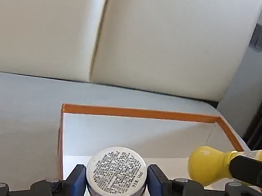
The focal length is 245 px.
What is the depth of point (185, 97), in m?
0.750
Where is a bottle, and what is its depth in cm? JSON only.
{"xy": [208, 165], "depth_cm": 19.7}
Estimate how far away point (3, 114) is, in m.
0.475
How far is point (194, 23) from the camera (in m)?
0.593
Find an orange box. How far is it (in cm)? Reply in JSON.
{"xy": [141, 113], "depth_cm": 39.0}
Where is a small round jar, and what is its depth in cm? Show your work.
Location: (116, 181)
Opposite edges: (87, 181), (146, 183)
Size in the image = sqrt((146 - 87)^2 + (183 - 181)^2) = 59 px
Real size ≈ 3.3 cm
Depth = focal length * real size / size in the image = 245 * 3.3 / 59 = 13.7 cm
